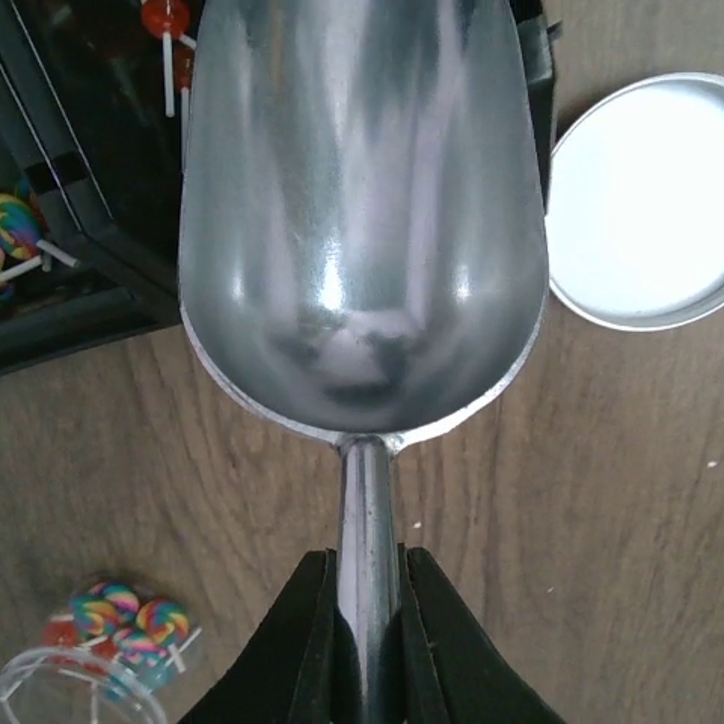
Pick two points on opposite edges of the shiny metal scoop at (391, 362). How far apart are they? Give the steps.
True span ≈ 4.8 cm
Edges: (202, 362), (522, 362)
Span in pixels = 522 − 202 = 320 px
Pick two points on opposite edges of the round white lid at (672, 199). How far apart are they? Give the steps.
True span ≈ 8.7 cm
Edges: (672, 74), (672, 328)
Span in pixels = 328 − 74 = 254 px
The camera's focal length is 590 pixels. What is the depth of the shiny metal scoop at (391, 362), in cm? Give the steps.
Distance from the camera = focal length × true span ÷ span in pixels = 590 × 4.8 ÷ 320 = 8.8 cm
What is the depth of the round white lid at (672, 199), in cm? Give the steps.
Distance from the camera = focal length × true span ÷ span in pixels = 590 × 8.7 ÷ 254 = 20.2 cm
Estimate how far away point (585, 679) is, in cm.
30.2
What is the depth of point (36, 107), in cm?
14.2
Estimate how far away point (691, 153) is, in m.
0.201
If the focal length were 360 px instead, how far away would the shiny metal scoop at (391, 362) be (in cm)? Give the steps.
Distance from the camera = focal length × true span ÷ span in pixels = 360 × 4.8 ÷ 320 = 5.4 cm
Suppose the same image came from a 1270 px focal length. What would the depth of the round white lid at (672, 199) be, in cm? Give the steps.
Distance from the camera = focal length × true span ÷ span in pixels = 1270 × 8.7 ÷ 254 = 43.5 cm
